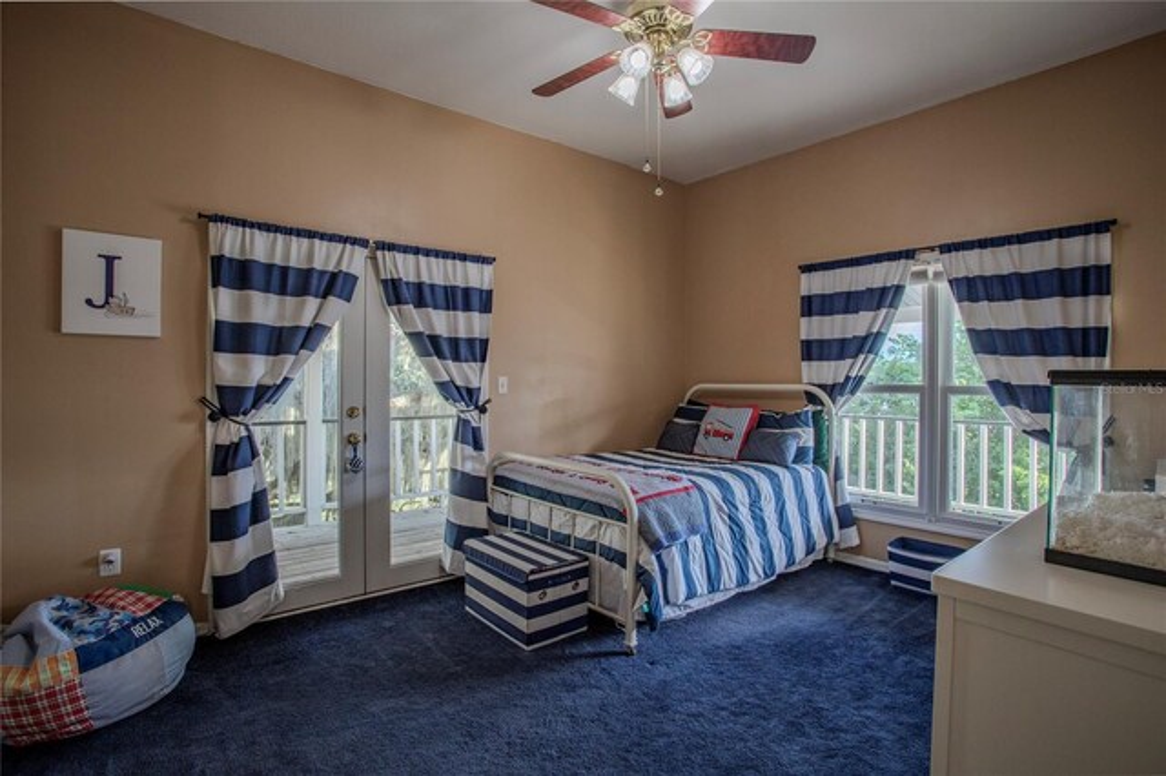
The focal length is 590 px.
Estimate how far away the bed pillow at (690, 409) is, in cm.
447.7
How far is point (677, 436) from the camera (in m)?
4.320
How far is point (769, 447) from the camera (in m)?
3.766
